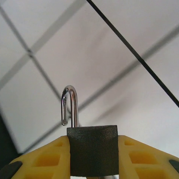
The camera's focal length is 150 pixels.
the black square padlock at column 92, row 158 from gripper fingertips (cm): 1.2
